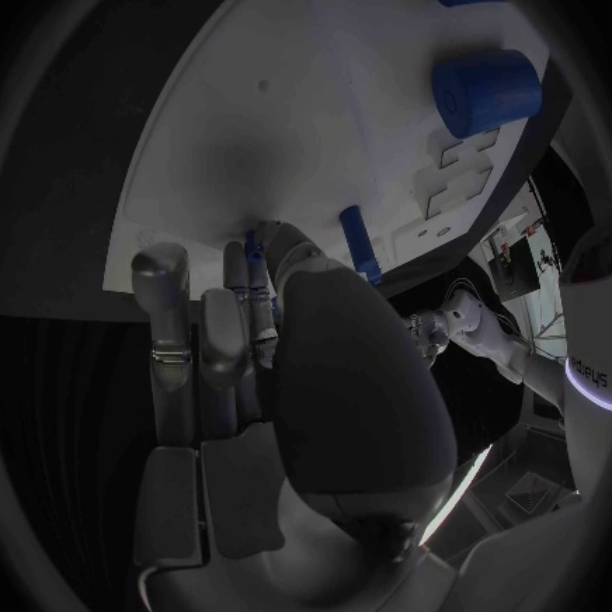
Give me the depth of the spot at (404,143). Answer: 95mm from the camera.
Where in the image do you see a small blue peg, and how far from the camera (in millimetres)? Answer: (253,246), 114mm
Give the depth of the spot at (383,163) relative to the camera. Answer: Roughly 107mm from the viewpoint.
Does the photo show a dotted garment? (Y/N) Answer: N.
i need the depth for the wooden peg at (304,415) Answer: I'd need a view that shows the wooden peg, and this one doesn't.
